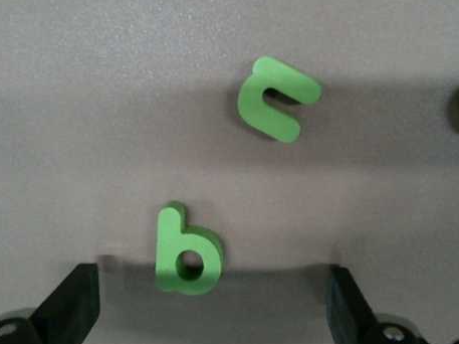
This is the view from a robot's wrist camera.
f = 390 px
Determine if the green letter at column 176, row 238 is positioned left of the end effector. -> yes
